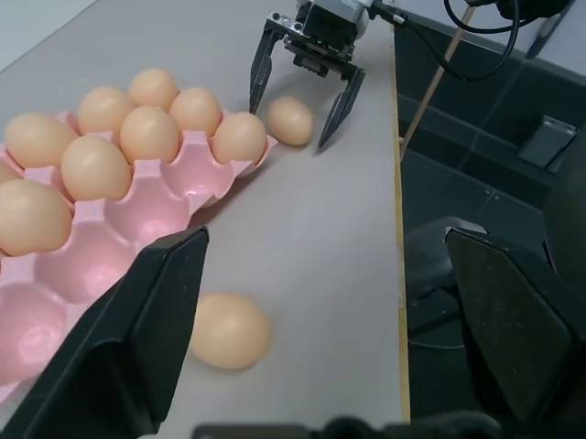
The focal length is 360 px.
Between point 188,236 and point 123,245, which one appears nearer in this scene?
point 188,236

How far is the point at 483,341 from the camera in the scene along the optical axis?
0.084m

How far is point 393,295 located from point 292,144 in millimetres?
154

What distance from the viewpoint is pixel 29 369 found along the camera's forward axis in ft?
0.558

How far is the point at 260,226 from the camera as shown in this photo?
25.6 centimetres

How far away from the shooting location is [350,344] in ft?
0.687

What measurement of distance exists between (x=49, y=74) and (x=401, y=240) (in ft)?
1.149

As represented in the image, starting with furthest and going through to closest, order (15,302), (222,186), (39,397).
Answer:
1. (222,186)
2. (15,302)
3. (39,397)

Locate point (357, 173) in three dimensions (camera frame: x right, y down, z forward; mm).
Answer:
(55, -41, 307)

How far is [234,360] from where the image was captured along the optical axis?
17.9cm

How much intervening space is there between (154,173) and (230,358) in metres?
0.124

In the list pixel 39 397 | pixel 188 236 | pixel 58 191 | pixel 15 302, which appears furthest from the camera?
pixel 58 191

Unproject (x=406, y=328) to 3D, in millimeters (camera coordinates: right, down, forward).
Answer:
(69, 66, 221)

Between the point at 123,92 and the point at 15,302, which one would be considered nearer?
the point at 15,302

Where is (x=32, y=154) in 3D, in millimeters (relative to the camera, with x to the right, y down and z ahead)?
(-162, -42, 221)

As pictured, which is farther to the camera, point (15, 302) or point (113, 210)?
point (113, 210)

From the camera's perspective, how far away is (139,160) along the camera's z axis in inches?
9.14

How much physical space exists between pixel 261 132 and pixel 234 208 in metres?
0.061

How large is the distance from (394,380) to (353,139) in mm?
214

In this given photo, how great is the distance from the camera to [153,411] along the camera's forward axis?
68mm

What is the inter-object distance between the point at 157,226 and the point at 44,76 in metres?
0.224

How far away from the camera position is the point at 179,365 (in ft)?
0.255

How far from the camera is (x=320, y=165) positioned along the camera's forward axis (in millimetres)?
305
